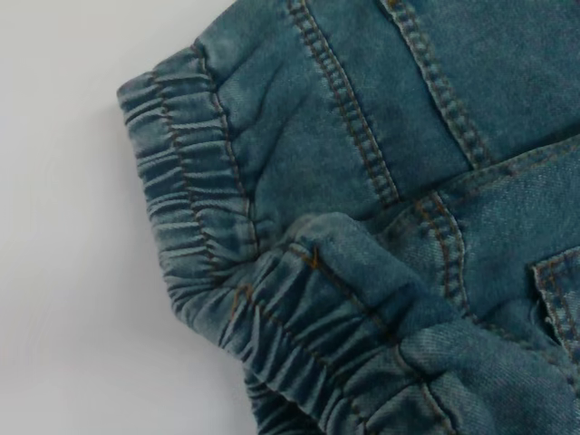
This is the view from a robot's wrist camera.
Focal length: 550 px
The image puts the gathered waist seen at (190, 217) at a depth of 24 cm.
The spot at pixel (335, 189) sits 24 cm from the camera.
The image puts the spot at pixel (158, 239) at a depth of 24 cm.
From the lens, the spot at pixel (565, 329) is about 22 cm away.
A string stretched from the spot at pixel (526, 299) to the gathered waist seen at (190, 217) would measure 14 cm.
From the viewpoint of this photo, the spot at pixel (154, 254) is 25 cm away.
